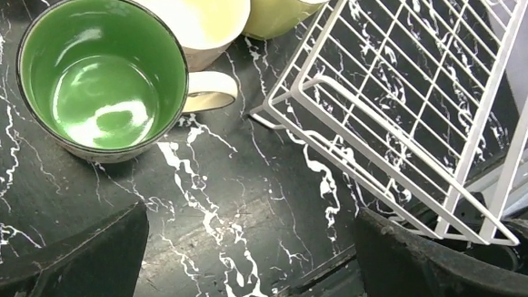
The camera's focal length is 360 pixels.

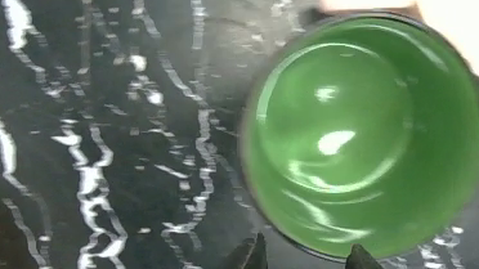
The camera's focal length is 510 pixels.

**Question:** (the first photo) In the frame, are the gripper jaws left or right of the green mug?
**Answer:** right

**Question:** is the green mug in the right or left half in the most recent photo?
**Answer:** right

